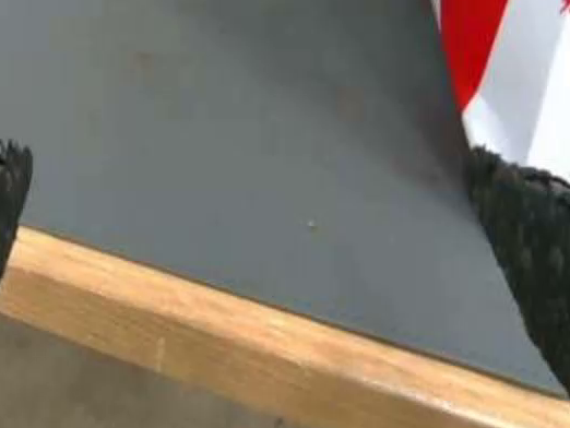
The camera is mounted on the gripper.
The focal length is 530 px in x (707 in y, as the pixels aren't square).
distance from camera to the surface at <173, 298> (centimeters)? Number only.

19.7

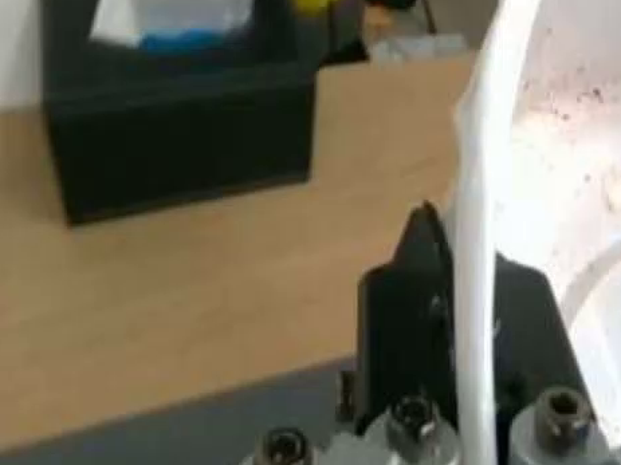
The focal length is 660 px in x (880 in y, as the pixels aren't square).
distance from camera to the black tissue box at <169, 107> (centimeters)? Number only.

52.1

